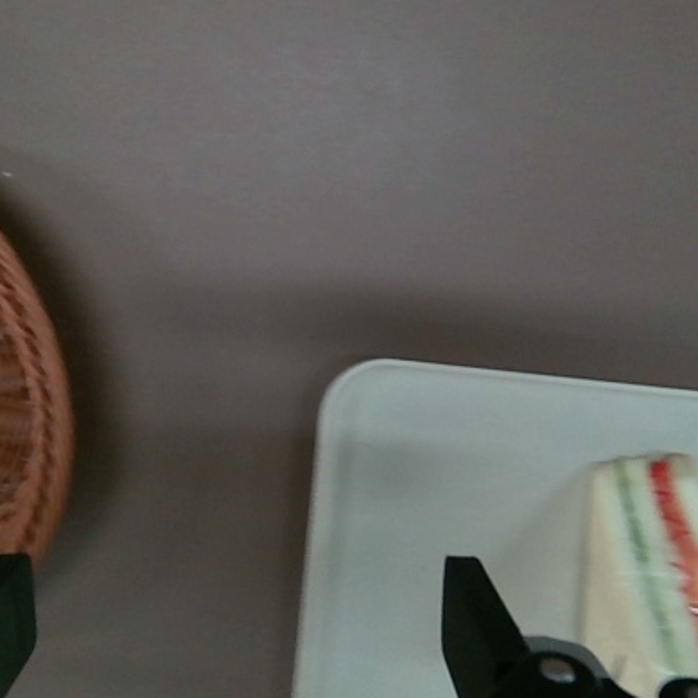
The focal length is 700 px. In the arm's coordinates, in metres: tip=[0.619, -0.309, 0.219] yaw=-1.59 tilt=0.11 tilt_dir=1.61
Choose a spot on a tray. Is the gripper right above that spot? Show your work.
Tray: at (440, 458)
Spot straight below the gripper: (316, 369)
Error right in the picture ≈ 0.067 m
Error up in the picture ≈ -0.049 m
Picture right, in the arm's axes = (cos(yaw), sin(yaw)) = (cos(-1.59), sin(-1.59)) = (-0.019, -1.000)
Picture up, in the arm's axes = (-sin(yaw), cos(yaw)) = (1.000, -0.019)
Move = error right × picture right + error up × picture up = 0.067 × (-0.019, -1.000) + (-0.049) × (1.000, -0.019) = (-0.050, -0.066) m
New position = tip + move = (0.619, -0.309) + (-0.050, -0.066) = (0.569, -0.375) m
Length of the move = √((-0.050)² + (-0.066)²) = 0.083 m
Lined up (within 0.02 m)? 0.083 ≥ 0.02, so no
